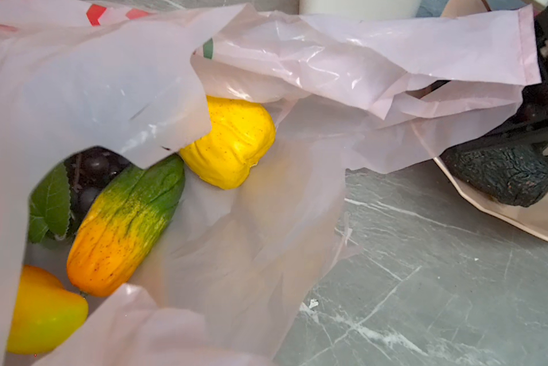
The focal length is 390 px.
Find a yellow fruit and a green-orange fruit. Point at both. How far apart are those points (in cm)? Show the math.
Yellow fruit: pixel (222, 156), depth: about 28.3 cm
Green-orange fruit: pixel (127, 220), depth: about 26.1 cm
Difference across the image: about 7.6 cm
Depth difference = 28.3 - 26.1 = 2.2 cm
Straight-line distance = sqrt(difference across the image^2 + depth difference^2) = sqrt(7.6^2 + 2.2^2) = 7.9 cm
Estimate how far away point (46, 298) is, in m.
0.23
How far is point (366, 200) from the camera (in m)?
0.33
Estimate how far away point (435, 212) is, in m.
0.33
